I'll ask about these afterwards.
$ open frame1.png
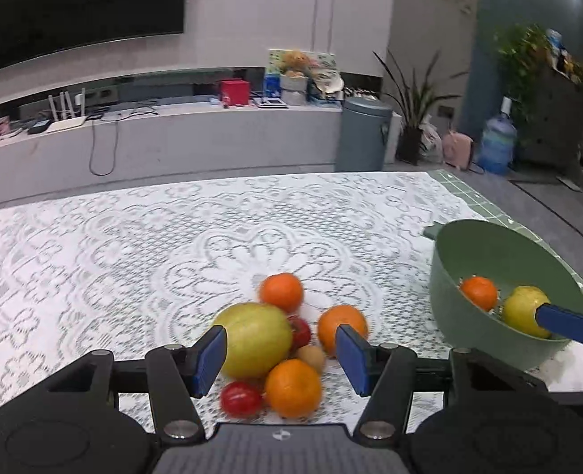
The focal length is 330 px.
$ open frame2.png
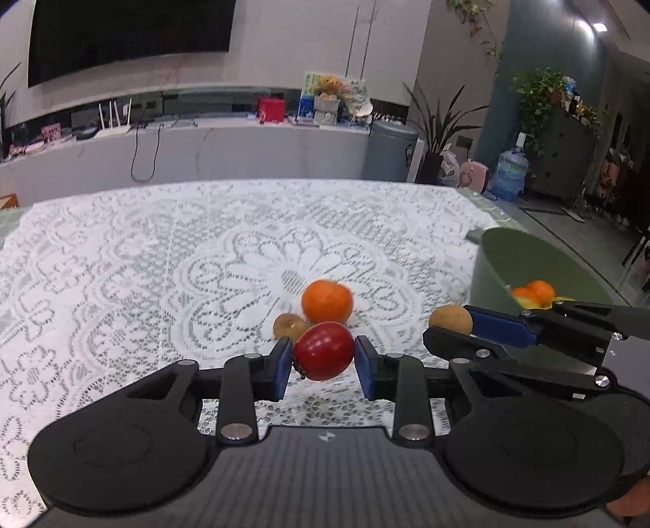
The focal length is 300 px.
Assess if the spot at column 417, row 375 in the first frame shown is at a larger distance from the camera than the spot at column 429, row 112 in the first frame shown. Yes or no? no
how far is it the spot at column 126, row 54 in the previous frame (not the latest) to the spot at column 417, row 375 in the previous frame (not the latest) Around 1.85 meters, point to point.
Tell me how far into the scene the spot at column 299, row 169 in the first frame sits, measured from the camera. The depth is 1.76 meters.
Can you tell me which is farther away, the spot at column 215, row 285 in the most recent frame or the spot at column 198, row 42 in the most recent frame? The spot at column 198, row 42 in the most recent frame is more distant.
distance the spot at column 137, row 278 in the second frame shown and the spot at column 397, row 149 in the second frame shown The distance is about 1.43 meters.
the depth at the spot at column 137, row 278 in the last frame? About 0.28 meters.
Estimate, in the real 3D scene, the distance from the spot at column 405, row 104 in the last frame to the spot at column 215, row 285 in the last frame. I'd say 2.00 meters.
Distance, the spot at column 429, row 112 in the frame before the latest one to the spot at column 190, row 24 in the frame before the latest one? About 1.70 meters, straight-line.
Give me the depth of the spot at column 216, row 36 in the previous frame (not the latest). Estimated at 1.49 meters.
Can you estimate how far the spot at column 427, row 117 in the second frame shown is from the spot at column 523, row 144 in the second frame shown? Approximately 0.94 meters.
